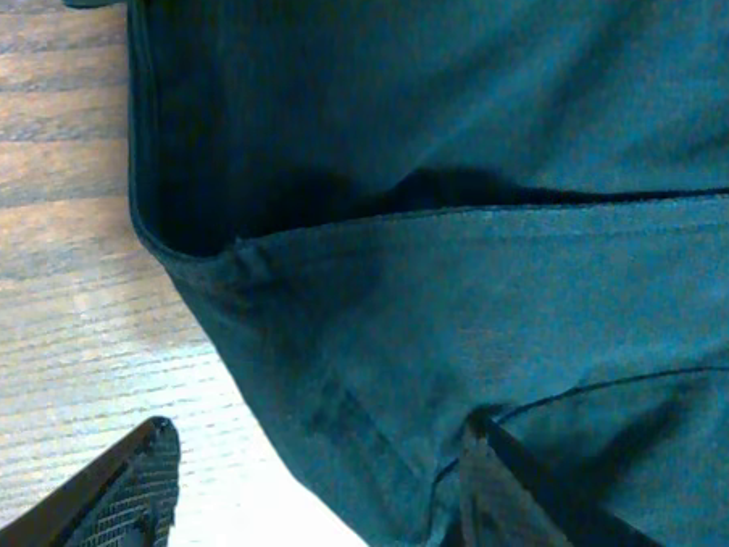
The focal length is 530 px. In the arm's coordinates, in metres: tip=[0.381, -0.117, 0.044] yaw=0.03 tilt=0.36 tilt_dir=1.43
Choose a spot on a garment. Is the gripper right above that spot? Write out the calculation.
Garment: pixel (474, 162)
Spot straight below the gripper: (293, 358)
Offset right in the picture ≈ 0.050 m
Offset up in the picture ≈ 0.055 m
Picture right, in the arm's axes = (cos(yaw), sin(yaw)) = (cos(0.03), sin(0.03)) = (1.000, 0.030)
Picture up, in the arm's axes = (-sin(yaw), cos(yaw)) = (-0.030, 1.000)
Move = offset right × picture right + offset up × picture up = 0.050 × (1.000, 0.030) + 0.055 × (-0.030, 1.000) = (0.048, 0.057) m
New position = tip + move = (0.381, -0.117) + (0.048, 0.057) = (0.429, -0.060) m
Distance to move = √(0.048² + 0.057²) = 0.075 m
Lined up (within 0.02 m)? 0.075 ≥ 0.02, so no
